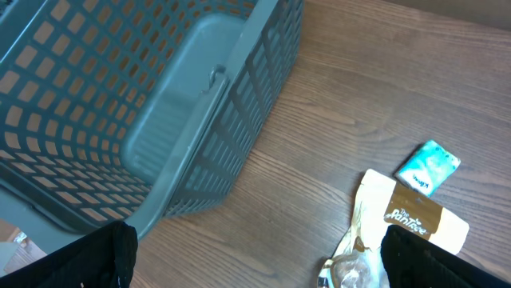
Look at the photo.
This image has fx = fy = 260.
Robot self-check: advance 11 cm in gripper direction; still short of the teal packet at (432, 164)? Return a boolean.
True
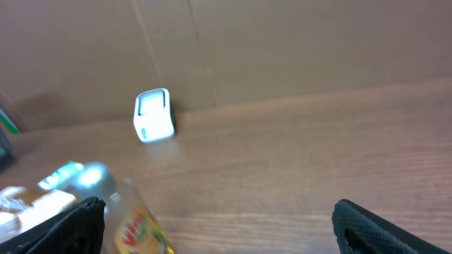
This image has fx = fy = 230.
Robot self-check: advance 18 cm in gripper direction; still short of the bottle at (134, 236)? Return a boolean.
False
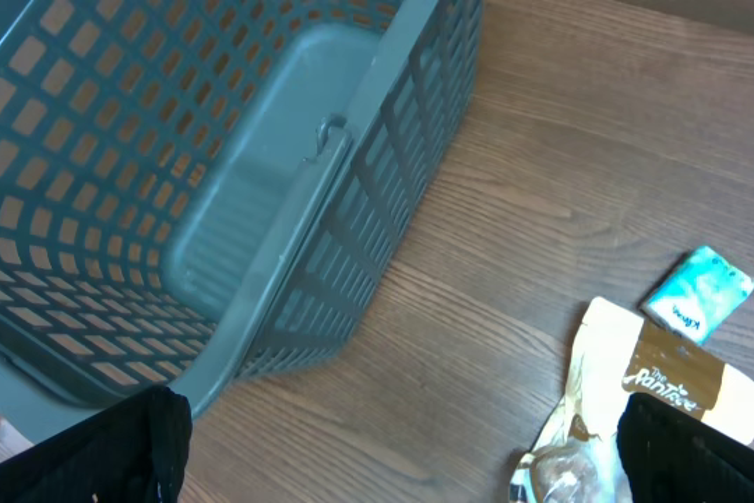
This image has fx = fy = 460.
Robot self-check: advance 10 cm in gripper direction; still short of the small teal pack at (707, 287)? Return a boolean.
True
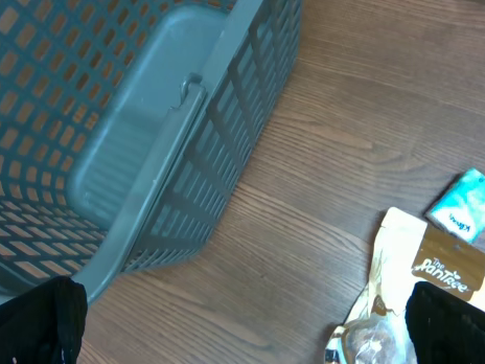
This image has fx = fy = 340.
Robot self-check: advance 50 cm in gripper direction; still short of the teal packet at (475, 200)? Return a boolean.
False
